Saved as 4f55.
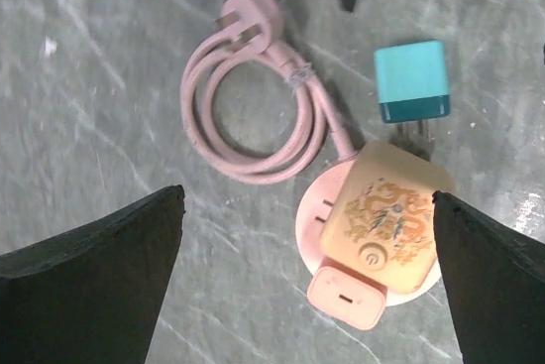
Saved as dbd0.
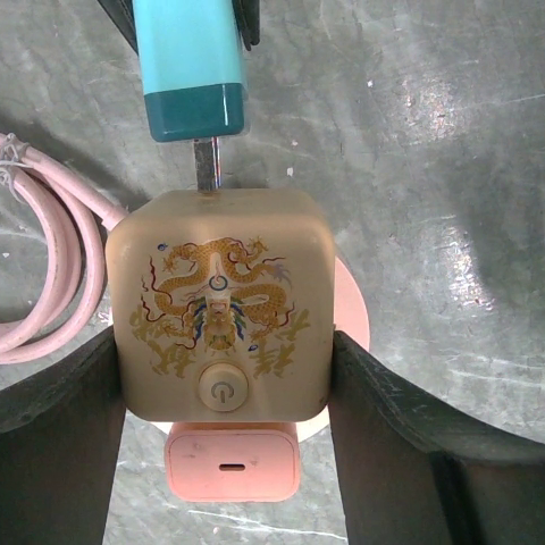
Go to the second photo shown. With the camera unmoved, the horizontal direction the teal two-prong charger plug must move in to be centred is right.
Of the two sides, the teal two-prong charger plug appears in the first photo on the right.
